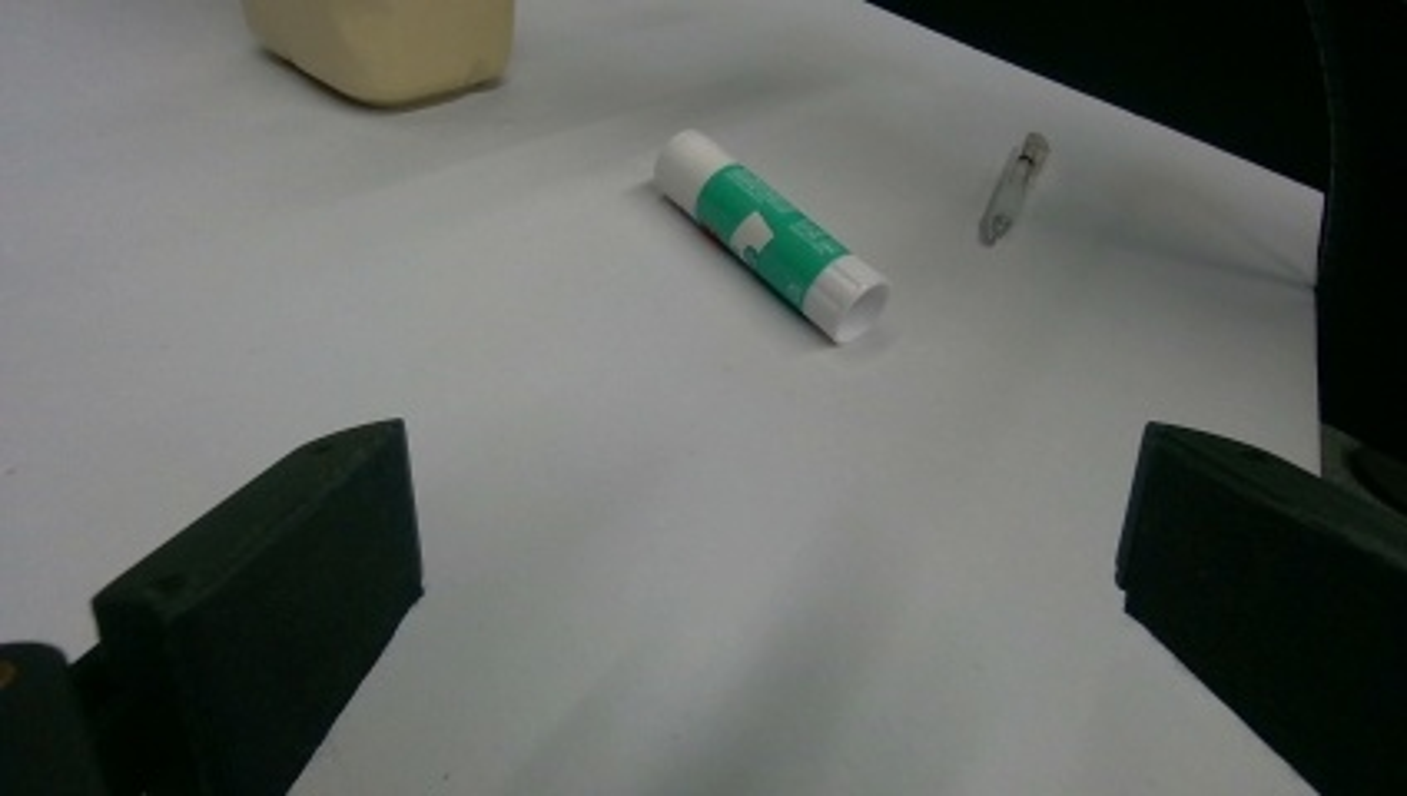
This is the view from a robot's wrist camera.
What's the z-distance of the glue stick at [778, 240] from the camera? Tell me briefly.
The distance from the camera to the glue stick at [778, 240] is 9.2 inches.
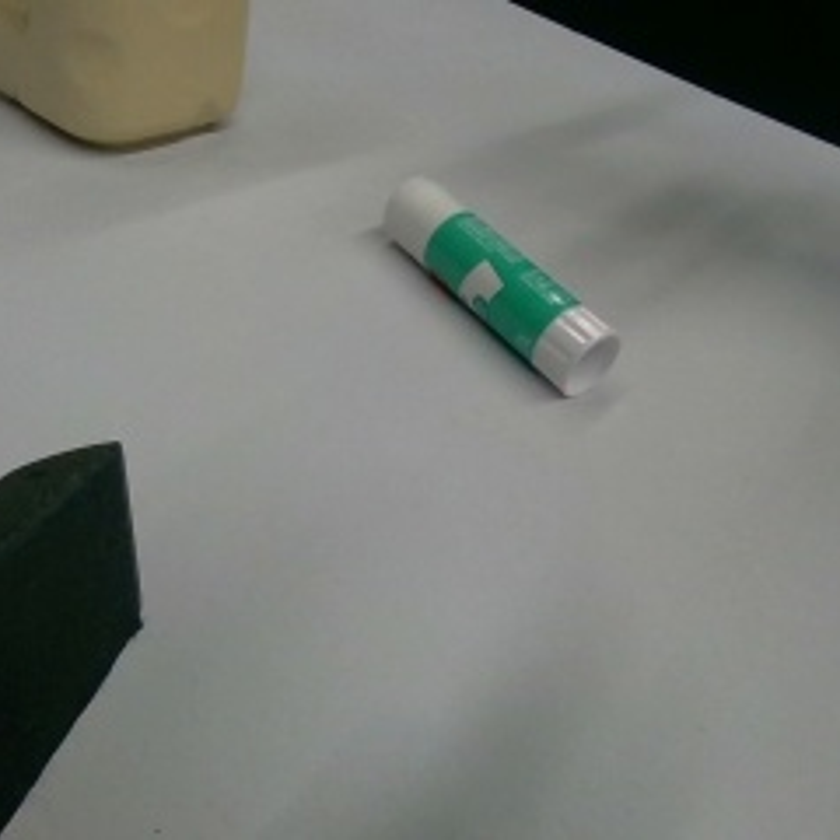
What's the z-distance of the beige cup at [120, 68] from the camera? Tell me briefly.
The distance from the camera to the beige cup at [120, 68] is 10.3 inches.
